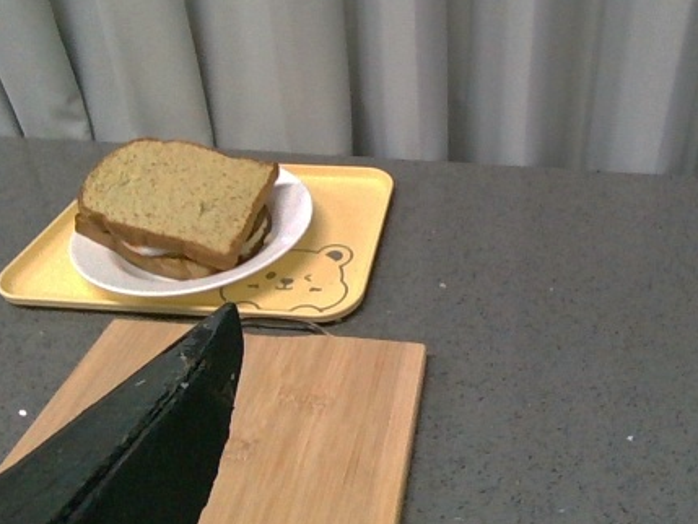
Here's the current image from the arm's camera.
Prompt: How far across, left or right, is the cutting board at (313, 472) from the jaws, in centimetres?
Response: left by 8.2 cm

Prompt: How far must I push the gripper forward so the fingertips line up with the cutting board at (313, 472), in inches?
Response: 6.2 in

